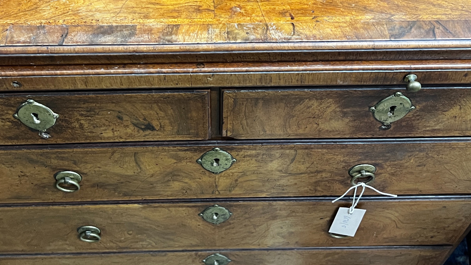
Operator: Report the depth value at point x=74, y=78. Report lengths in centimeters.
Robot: Around 93.9 centimeters.
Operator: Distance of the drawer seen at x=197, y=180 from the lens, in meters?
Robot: Around 1.111 meters.
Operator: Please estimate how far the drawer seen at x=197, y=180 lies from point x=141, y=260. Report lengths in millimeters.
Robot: Around 279 millimeters.
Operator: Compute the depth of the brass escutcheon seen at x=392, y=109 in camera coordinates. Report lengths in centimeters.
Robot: Around 99.1 centimeters.
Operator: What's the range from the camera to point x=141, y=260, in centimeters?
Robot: Around 130.7 centimeters.
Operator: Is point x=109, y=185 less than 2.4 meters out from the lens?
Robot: Yes.
